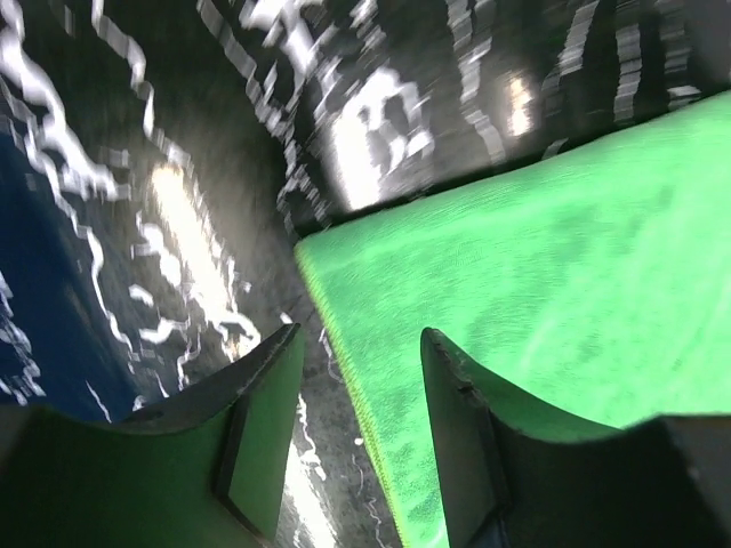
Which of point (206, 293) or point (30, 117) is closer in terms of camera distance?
point (30, 117)

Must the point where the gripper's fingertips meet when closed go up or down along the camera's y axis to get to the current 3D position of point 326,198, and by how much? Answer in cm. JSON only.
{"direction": "up", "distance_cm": 5.6}

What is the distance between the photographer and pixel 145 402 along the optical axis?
23.2 cm

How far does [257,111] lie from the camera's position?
0.186 metres

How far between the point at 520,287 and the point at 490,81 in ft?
0.349

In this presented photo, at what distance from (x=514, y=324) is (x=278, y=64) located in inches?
7.05

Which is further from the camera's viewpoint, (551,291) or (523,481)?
(551,291)

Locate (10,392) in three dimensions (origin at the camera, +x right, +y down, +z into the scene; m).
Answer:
(-0.174, 0.056, 0.215)

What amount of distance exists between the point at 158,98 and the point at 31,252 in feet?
0.288

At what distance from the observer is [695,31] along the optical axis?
0.686 feet

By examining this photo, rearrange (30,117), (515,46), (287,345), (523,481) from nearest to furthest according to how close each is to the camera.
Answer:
(523,481)
(287,345)
(30,117)
(515,46)

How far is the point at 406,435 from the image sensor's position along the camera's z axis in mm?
264

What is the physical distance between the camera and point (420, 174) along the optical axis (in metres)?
0.211

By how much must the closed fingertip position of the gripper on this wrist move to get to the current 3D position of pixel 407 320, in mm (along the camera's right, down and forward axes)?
(23, 3, 87)

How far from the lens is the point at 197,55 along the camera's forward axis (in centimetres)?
17.4

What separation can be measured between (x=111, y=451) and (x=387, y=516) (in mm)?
302

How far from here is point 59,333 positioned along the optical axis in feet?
0.682

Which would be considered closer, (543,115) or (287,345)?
(287,345)

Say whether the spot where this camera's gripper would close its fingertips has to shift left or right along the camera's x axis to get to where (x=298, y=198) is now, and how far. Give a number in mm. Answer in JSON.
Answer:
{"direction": "left", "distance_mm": 30}

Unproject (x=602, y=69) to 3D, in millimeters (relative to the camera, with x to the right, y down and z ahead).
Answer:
(111, -99, 208)

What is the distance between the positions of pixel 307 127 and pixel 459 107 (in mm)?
70

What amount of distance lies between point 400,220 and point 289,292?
2.57 inches

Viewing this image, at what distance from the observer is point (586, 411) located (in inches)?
11.51

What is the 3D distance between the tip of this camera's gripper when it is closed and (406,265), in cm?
8.3

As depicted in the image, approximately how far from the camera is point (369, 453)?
0.278m

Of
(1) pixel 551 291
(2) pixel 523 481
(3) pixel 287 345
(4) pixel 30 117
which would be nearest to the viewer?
(2) pixel 523 481

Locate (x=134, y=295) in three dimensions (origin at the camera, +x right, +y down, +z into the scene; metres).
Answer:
(-0.109, 0.008, 0.207)
